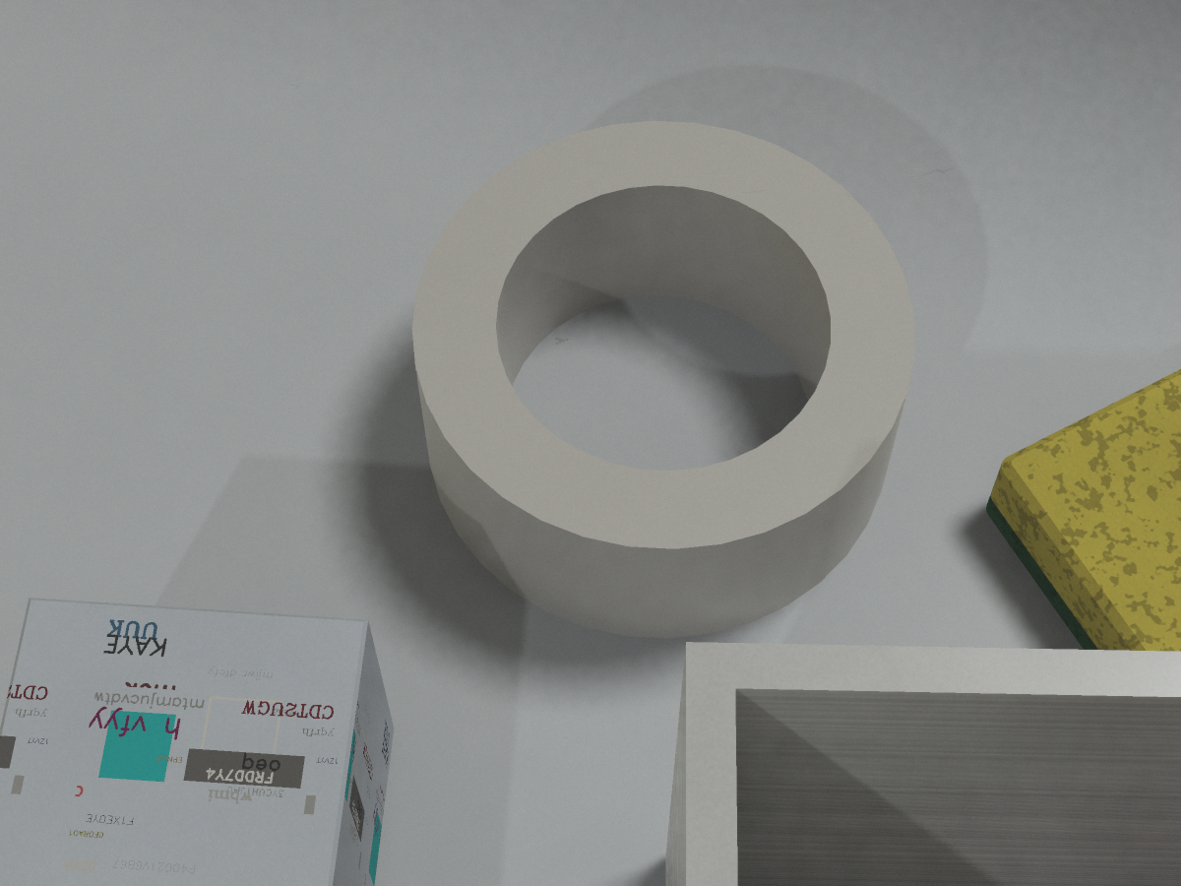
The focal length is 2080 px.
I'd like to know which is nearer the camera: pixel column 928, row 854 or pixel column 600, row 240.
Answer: pixel column 928, row 854
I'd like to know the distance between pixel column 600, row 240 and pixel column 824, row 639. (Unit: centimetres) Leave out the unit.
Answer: 11.0
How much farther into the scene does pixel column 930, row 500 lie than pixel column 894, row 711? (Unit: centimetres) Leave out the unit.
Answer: 14.4
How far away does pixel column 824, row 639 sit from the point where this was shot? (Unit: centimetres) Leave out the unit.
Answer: 48.6
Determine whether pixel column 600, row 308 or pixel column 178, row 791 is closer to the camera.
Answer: pixel column 178, row 791
